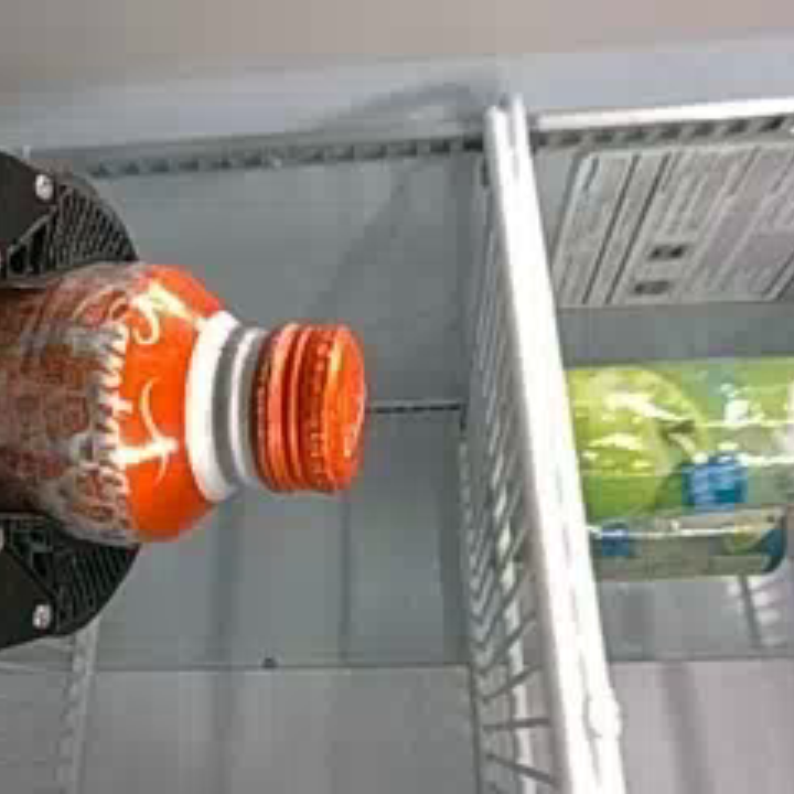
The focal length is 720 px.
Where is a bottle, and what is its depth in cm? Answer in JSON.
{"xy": [81, 401], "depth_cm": 13.3}
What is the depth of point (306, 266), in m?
0.396
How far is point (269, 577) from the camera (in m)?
0.555
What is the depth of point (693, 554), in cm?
36.8
